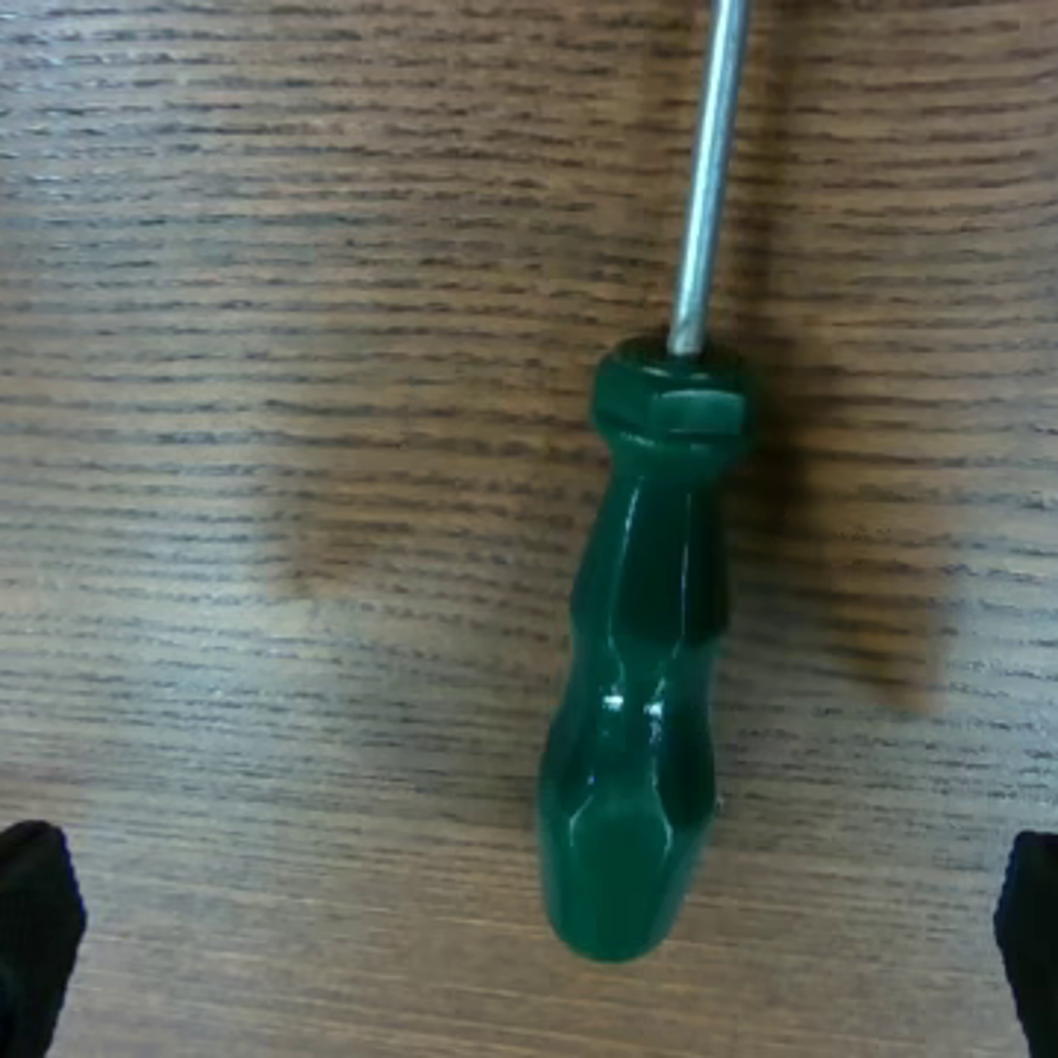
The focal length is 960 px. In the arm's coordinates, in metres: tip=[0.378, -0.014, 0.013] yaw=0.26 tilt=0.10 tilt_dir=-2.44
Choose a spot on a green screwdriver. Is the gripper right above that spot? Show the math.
Green screwdriver: at (624, 780)
Spot straight below the gripper: (545, 821)
Offset right in the picture ~ 0.008 m
Offset up in the picture ~ 0.007 m
Picture right, in the arm's axes = (cos(yaw), sin(yaw)) = (cos(0.26), sin(0.26)) = (0.966, 0.257)
Picture up, in the arm's axes = (-sin(yaw), cos(yaw)) = (-0.257, 0.966)
Move = offset right * picture right + offset up * picture up = 0.008 * (0.966, 0.257) + 0.007 * (-0.257, 0.966) = (0.006, 0.009) m
Goal = tip + move = (0.378, -0.014) + (0.006, 0.009) = (0.384, -0.005) m
Distance to move = sqrt(0.006**2 + 0.009**2) = 0.011 m
Lined up (within 0.02 m)? 0.011 < 0.02, so yes
